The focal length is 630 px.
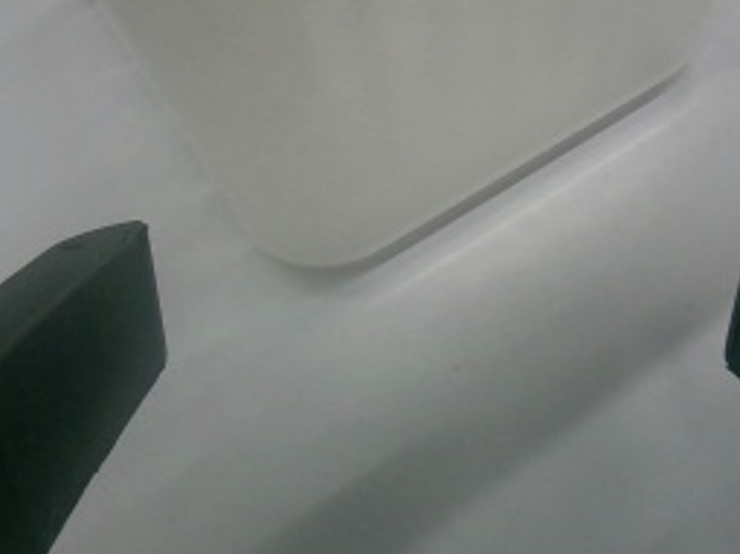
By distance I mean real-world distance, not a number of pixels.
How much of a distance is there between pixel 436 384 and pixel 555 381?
0.02 meters

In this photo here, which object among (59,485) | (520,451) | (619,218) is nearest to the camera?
(59,485)

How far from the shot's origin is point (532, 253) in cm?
14.5

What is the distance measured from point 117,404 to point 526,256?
0.308 ft

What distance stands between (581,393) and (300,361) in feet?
0.20

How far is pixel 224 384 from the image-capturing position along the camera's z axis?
0.14m

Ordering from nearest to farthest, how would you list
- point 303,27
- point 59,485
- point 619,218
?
point 59,485
point 303,27
point 619,218

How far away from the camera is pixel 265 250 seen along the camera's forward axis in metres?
0.15

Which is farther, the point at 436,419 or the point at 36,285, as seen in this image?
the point at 436,419

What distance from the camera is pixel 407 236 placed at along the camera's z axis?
0.15m

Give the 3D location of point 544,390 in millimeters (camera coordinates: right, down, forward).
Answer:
(35, 23, 124)

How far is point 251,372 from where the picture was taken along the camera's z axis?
0.14m

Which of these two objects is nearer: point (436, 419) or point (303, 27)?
point (303, 27)

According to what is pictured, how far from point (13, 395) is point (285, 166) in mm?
62

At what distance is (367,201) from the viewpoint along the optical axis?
0.13m

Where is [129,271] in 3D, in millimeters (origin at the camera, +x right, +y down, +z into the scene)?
(-33, -1, 89)

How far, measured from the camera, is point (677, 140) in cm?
15.7

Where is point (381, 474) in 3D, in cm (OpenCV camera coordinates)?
(0.2, 3.8, 12.1)

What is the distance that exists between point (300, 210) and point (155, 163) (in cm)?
8.4

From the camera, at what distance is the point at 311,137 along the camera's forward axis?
0.361ft

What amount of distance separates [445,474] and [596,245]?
0.06 meters

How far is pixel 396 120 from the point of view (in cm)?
11.5

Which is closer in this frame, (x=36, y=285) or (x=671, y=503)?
(x=36, y=285)
